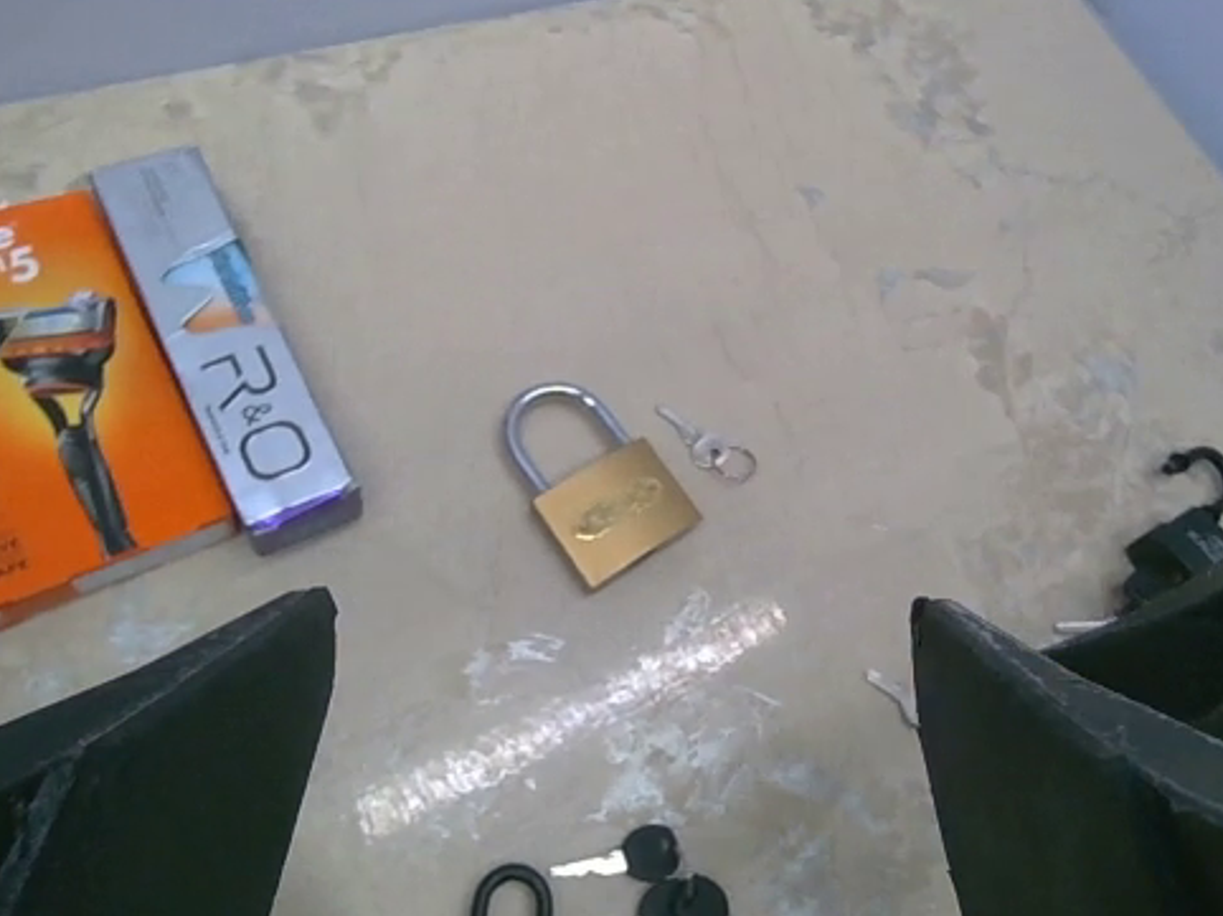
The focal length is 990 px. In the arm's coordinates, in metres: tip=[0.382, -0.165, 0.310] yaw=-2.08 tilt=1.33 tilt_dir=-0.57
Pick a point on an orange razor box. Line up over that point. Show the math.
Orange razor box: pixel (24, 386)
Spot straight below the gripper: (472, 841)
Gap right in the picture ≈ -0.200 m
Gap up in the picture ≈ 0.168 m
Picture right, in the arm's axes = (cos(yaw), sin(yaw)) = (cos(-2.08), sin(-2.08)) = (-0.487, -0.873)
Picture up, in the arm's axes = (-sin(yaw), cos(yaw)) = (0.873, -0.487)
Move = gap right × picture right + gap up × picture up = -0.200 × (-0.487, -0.873) + 0.168 × (0.873, -0.487) = (0.244, 0.093) m
Goal = tip + move = (0.382, -0.165) + (0.244, 0.093) = (0.626, -0.072) m
Length of the move = √(0.244² + 0.093²) = 0.261 m
Already lined up (within 0.02 m)? 0.261 ≥ 0.02, so no
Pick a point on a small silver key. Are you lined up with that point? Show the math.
Small silver key: pixel (704, 445)
Spot straight below the gripper: (472, 841)
Gap right in the picture ≈ 0.101 m
Gap up in the picture ≈ 0.193 m
Picture right, in the arm's axes = (cos(yaw), sin(yaw)) = (cos(-2.08), sin(-2.08)) = (-0.487, -0.873)
Picture up, in the arm's axes = (-sin(yaw), cos(yaw)) = (0.873, -0.487)
Move = gap right × picture right + gap up × picture up = 0.101 × (-0.487, -0.873) + 0.193 × (0.873, -0.487) = (0.119, -0.182) m
Goal = tip + move = (0.382, -0.165) + (0.119, -0.182) = (0.501, -0.347) m
Length of the move = √(0.119² + (-0.182)²) = 0.217 m
Lined up (within 0.02 m)? 0.217 ≥ 0.02, so no
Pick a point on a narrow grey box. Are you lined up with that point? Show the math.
Narrow grey box: pixel (227, 379)
Spot straight below the gripper: (472, 841)
Gap right in the picture ≈ -0.119 m
Gap up in the picture ≈ 0.173 m
Picture right, in the arm's axes = (cos(yaw), sin(yaw)) = (cos(-2.08), sin(-2.08)) = (-0.487, -0.873)
Picture up, in the arm's axes = (-sin(yaw), cos(yaw)) = (0.873, -0.487)
Move = gap right × picture right + gap up × picture up = -0.119 × (-0.487, -0.873) + 0.173 × (0.873, -0.487) = (0.209, 0.020) m
Goal = tip + move = (0.382, -0.165) + (0.209, 0.020) = (0.591, -0.145) m
Length of the move = √(0.209² + 0.020²) = 0.210 m
Lined up (within 0.02 m)? 0.210 ≥ 0.02, so no
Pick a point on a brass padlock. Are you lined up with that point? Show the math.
Brass padlock: pixel (600, 506)
Spot straight below the gripper: (472, 841)
Gap right in the picture ≈ 0.045 m
Gap up in the picture ≈ 0.145 m
Picture right, in the arm's axes = (cos(yaw), sin(yaw)) = (cos(-2.08), sin(-2.08)) = (-0.487, -0.873)
Picture up, in the arm's axes = (-sin(yaw), cos(yaw)) = (0.873, -0.487)
Move = gap right × picture right + gap up × picture up = 0.045 × (-0.487, -0.873) + 0.145 × (0.873, -0.487) = (0.105, -0.110) m
Goal = tip + move = (0.382, -0.165) + (0.105, -0.110) = (0.487, -0.275) m
Length of the move = √(0.105² + (-0.110)²) = 0.152 m
Lined up (within 0.02 m)? 0.152 ≥ 0.02, so no
